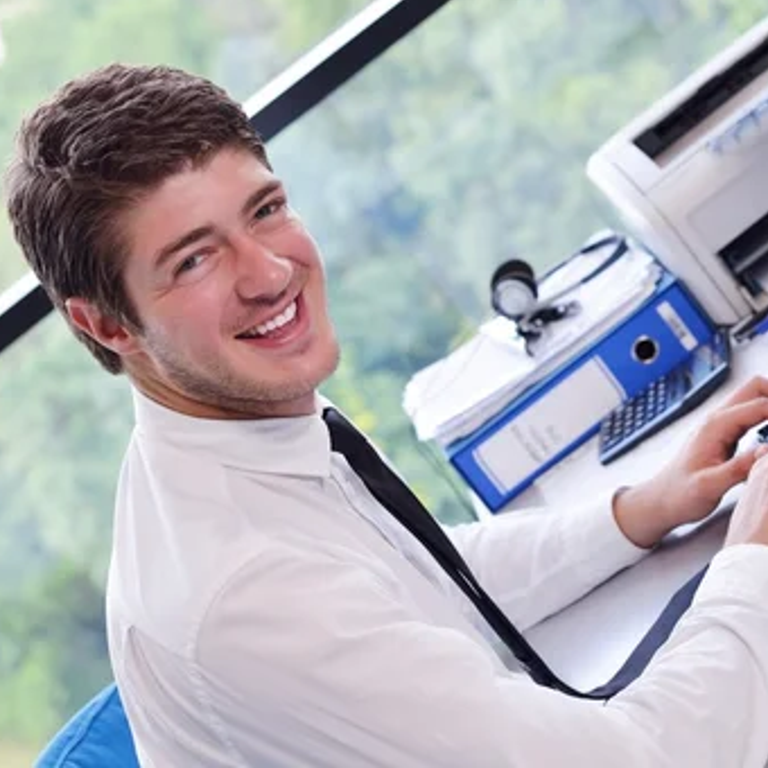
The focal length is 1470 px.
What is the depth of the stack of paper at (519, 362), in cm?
196.8
